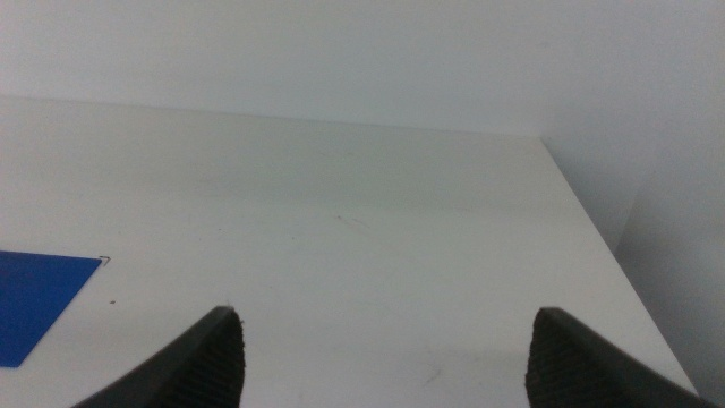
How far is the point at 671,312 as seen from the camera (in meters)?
0.606

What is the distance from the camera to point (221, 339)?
101 mm

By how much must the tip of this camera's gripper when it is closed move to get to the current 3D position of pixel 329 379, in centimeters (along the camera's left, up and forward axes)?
(2.6, -7.2, 18.5)

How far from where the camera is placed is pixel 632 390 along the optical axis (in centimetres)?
8.1

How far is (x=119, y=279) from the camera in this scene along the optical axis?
14.48 inches

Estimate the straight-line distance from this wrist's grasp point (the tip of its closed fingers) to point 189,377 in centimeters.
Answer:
4.8

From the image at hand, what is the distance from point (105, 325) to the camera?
1.079ft

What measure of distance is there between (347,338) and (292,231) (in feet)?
0.421

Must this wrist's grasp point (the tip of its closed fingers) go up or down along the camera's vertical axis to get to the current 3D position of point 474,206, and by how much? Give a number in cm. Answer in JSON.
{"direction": "up", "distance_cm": 2.8}

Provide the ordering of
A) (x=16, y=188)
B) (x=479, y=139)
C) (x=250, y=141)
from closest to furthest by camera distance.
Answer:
1. (x=16, y=188)
2. (x=250, y=141)
3. (x=479, y=139)

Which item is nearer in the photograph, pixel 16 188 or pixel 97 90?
pixel 16 188

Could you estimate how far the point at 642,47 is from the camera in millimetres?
593

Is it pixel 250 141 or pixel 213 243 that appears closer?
pixel 213 243

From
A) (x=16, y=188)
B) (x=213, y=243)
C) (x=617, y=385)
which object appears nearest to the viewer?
(x=617, y=385)

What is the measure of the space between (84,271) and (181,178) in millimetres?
148

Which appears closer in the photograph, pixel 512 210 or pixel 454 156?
pixel 512 210

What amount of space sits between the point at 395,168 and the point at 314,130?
0.129 meters

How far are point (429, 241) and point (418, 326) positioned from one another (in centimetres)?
10.3

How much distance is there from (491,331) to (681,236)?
381 millimetres

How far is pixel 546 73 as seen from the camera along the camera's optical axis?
2.020 feet

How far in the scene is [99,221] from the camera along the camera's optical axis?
42.7 centimetres

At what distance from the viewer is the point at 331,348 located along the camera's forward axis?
0.324m

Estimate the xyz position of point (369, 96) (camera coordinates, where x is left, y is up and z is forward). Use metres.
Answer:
(-0.009, 0.132, 0.637)

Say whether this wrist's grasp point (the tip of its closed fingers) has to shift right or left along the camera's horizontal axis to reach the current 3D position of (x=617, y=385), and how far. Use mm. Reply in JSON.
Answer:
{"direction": "right", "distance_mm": 34}

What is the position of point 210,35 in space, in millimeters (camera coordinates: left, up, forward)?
(179, 196, 603)

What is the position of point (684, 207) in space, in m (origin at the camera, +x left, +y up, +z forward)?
(-0.372, -0.006, 0.595)

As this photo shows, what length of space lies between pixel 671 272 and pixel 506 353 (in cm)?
39.1
